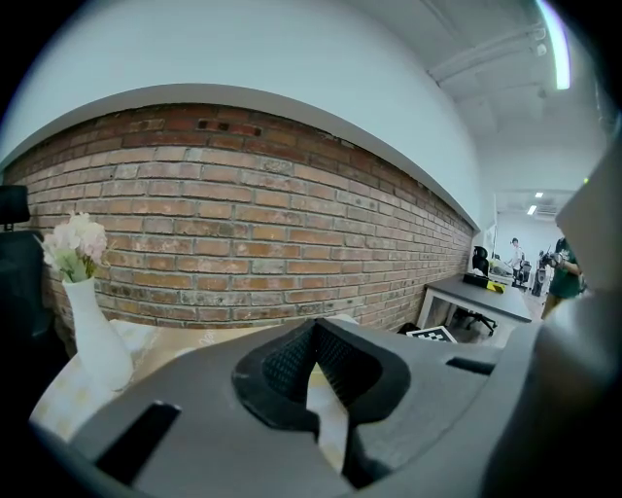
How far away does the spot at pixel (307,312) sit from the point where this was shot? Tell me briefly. 59.4 centimeters, roughly.
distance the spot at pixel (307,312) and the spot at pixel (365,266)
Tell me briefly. Just about 35.1 centimeters.
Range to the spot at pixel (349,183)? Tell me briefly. Somewhere near 59.7 centimeters.
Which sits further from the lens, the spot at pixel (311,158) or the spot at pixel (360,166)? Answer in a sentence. My answer is the spot at pixel (360,166).
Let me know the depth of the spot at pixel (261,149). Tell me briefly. Close to 44.1 centimeters.
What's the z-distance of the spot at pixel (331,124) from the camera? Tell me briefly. Somewhere near 43.3 centimeters.
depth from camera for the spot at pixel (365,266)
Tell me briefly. 69.5 centimeters or so.
